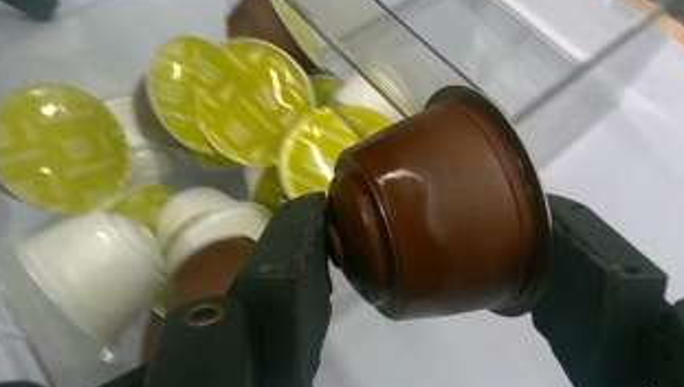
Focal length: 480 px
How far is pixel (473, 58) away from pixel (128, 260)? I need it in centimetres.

about 25.0 centimetres

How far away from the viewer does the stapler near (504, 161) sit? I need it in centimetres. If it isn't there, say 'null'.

null

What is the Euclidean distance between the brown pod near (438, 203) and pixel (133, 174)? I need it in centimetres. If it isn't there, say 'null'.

about 18.1 centimetres

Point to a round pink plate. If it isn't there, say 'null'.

null

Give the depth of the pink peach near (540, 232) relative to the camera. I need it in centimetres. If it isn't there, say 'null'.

null

